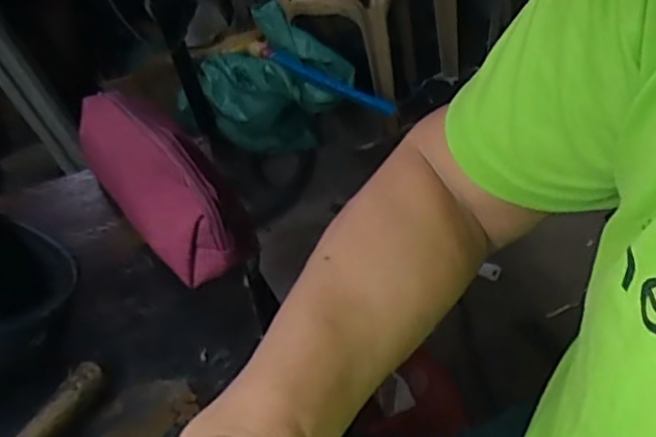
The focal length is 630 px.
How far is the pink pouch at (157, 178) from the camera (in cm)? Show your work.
Edges: (92, 95), (230, 270)
Physical size ≈ 17.5 cm
Size in the image = sqrt((230 - 92)^2 + (270 - 95)^2) = 223 px
Distance = focal length * physical size / size in the image = 630 * 17.5 / 223 = 49.4 cm
